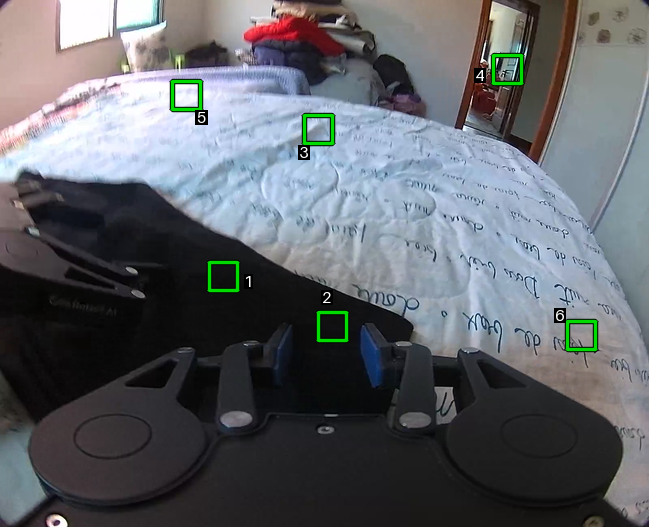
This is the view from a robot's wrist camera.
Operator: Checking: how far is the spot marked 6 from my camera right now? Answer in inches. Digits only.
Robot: 6.8
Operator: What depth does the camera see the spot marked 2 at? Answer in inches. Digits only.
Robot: 5.9
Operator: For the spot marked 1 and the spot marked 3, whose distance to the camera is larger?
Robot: spot marked 3
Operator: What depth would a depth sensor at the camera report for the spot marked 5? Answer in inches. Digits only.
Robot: 27.2
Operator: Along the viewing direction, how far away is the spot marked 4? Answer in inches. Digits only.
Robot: 121.0
